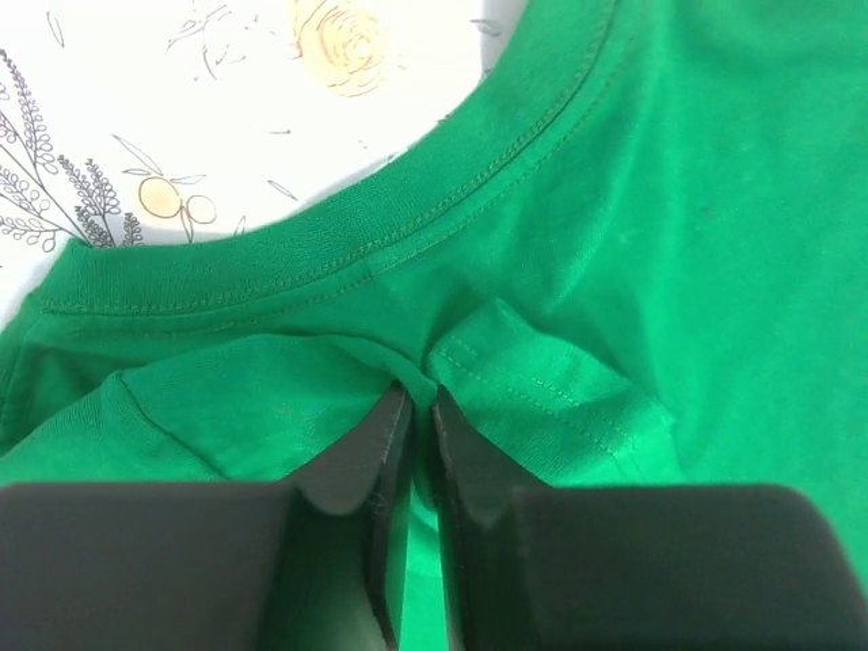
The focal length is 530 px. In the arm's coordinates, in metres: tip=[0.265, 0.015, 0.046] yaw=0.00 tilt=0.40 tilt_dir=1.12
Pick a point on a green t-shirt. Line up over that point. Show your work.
Green t-shirt: pixel (619, 251)
Going straight down, the gripper lands at: (412, 375)
Error right in the image ≈ 0.071 m
Error up in the image ≈ 0.027 m
Image right, in the arm's axes = (cos(yaw), sin(yaw)) = (cos(0.00), sin(0.00)) = (1.000, 0.000)
Image up, in the arm's axes = (-sin(yaw), cos(yaw)) = (0.000, 1.000)
Move = error right · image right + error up · image up = 0.071 · (1.000, 0.000) + 0.027 · (0.000, 1.000) = (0.071, 0.027) m
New position = tip + move = (0.265, 0.015) + (0.071, 0.027) = (0.336, 0.042) m
Length of the move = √(0.071² + 0.027²) = 0.076 m
Lined up before moving (within 0.02 m)? 0.076 ≥ 0.02, so no
